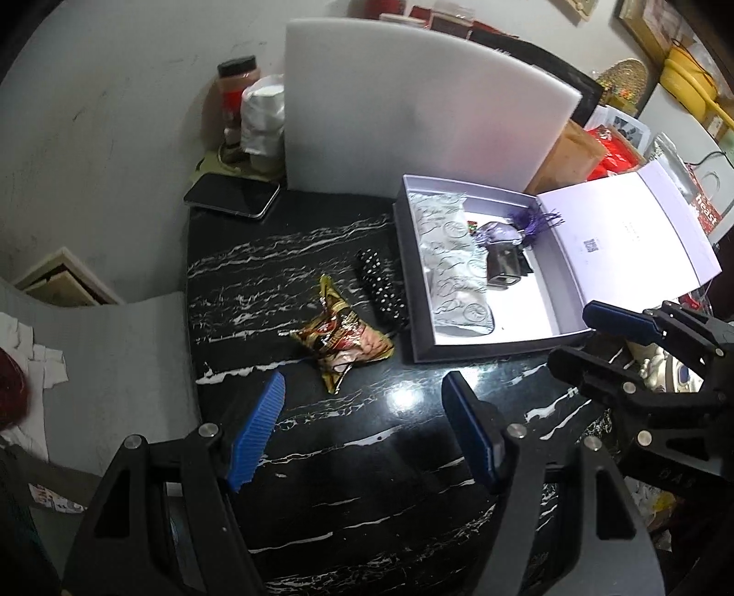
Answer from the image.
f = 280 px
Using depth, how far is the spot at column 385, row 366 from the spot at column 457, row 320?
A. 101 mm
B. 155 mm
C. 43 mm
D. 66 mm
A.
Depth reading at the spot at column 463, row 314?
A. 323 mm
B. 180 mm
A.
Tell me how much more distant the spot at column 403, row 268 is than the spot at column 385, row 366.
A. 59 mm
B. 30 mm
A.
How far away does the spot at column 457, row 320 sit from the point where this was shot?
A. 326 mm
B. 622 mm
A.
